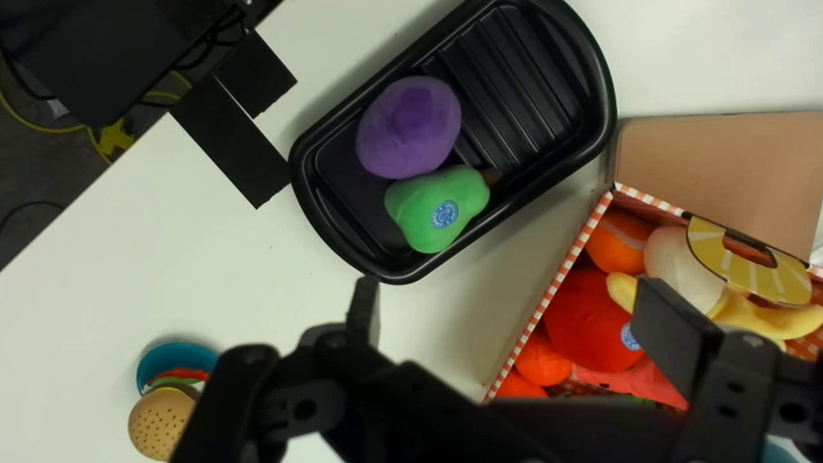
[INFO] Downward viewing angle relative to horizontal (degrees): 72 degrees
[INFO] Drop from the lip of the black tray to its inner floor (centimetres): 3 cm
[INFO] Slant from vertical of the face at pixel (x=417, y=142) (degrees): 61 degrees
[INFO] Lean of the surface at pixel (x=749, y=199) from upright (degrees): 88 degrees
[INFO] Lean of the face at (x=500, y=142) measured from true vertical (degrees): 88 degrees
